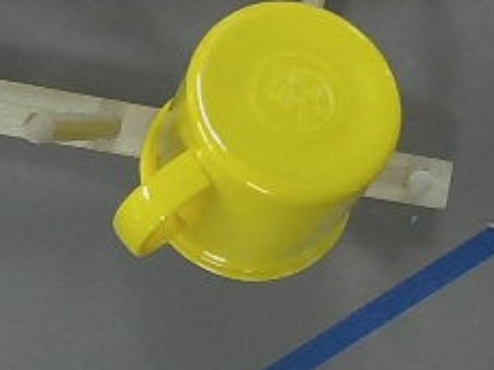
**Planning a pinch grasp on the yellow cup seen at 274,137: how wide is it? No need to be exact. Tell me briefly.**
Approximately 60 millimetres.

**What's your best estimate of how long the yellow cup seen at 274,137 is? No need to be exact. Answer in a sentence.**
That's around 94 millimetres.

**Looking at this photo, what's the depth of the yellow cup seen at 274,137? No need to be exact. Tell me briefly.**
Estimated at 288 millimetres.

